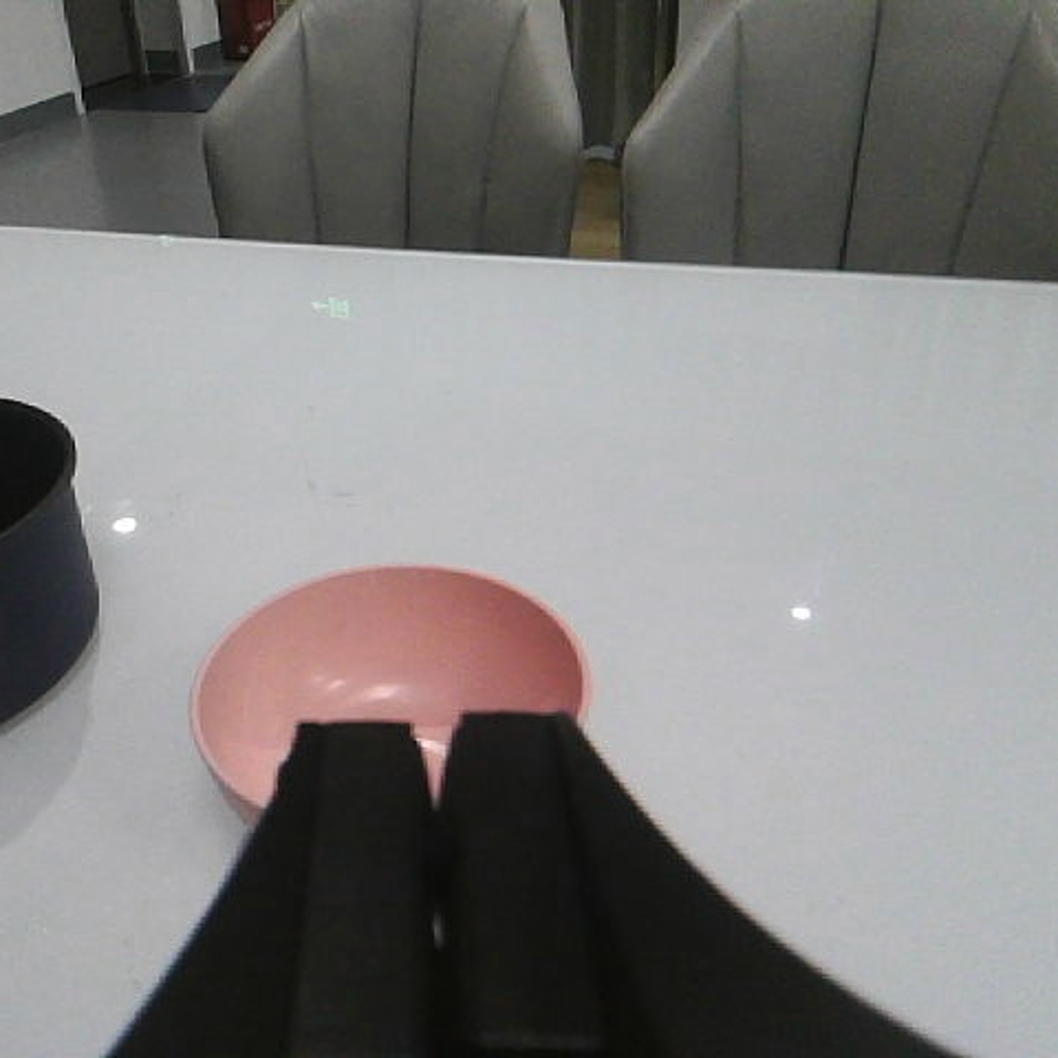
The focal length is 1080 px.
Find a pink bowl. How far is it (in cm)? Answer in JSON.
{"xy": [419, 644], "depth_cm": 42.5}
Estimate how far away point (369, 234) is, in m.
1.409
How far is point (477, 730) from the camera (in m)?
0.105
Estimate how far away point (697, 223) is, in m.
1.186
